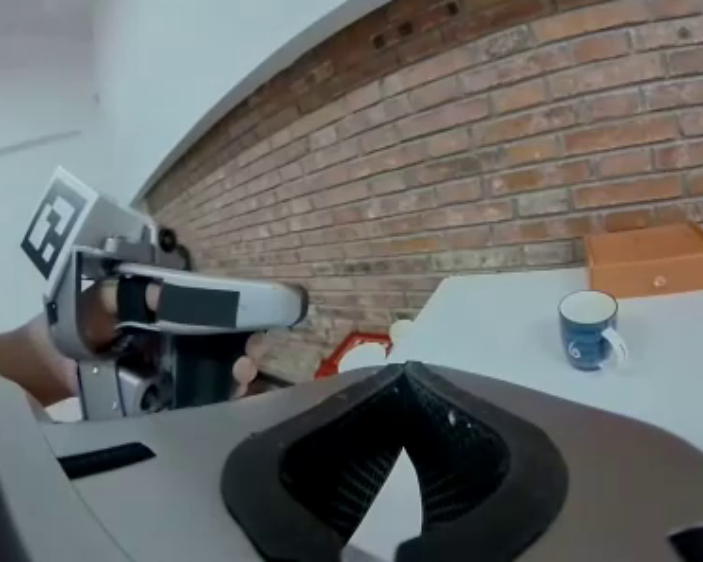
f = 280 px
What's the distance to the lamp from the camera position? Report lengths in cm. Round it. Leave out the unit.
No lamp in this image
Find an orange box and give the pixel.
<651, 260>
